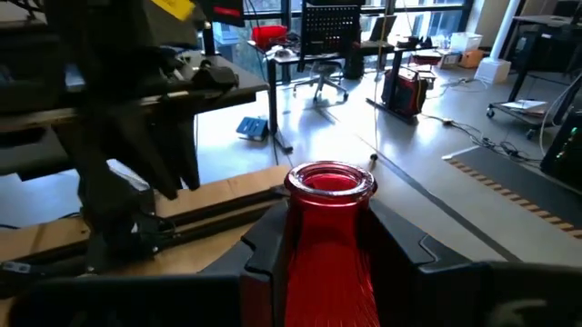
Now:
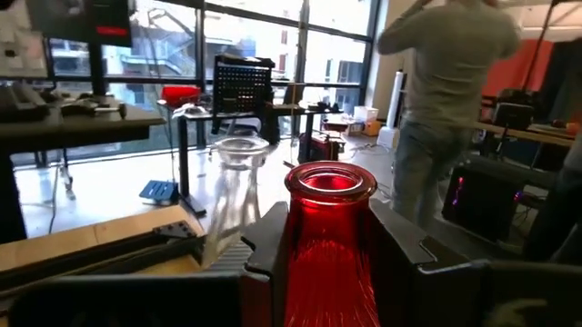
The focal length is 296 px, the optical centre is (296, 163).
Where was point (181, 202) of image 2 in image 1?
[270, 137]
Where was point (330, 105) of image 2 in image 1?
[422, 40]
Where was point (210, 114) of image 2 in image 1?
[298, 57]
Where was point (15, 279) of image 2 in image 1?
[194, 218]
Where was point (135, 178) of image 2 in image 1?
[231, 115]
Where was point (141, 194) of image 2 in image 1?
[237, 130]
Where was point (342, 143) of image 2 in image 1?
[432, 79]
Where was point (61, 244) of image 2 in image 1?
[209, 194]
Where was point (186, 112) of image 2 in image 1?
[276, 55]
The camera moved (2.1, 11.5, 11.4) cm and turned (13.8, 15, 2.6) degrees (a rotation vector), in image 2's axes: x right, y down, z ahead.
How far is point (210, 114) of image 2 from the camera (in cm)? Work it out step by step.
Match in image 1: (298, 57)
Lens distortion: small
Corrected for the turn = (298, 57) rotated by (-13.8, -15, -2.6) degrees = (217, 132)
Shift in y = 132 − 114 = 18 px
Pixels from centre = 132 − 163 = -31 px
Depth = (focal length × move down − pixels from centre × move ahead) ÷ shift = (296 × 11.5 − (-31) × 11.4) ÷ 18 = (3404 − (-353.4)) ÷ 18 = 3757.4 ÷ 18 = 208.7 cm
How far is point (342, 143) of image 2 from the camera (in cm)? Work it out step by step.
Match in image 1: (432, 79)
Lens distortion: small
Corrected for the turn = (432, 79) rotated by (-13.8, -15, -2.6) degrees = (341, 153)
Shift in y = 153 − 143 = 10 px
Pixels from centre = 153 − 163 = -10 px
Depth = (focal length × move down − pixels from centre × move ahead) ÷ shift = (296 × 11.5 − (-10) × 11.4) ÷ 10 = (3404 − (-114)) ÷ 10 = 3518 ÷ 10 = 351.8 cm
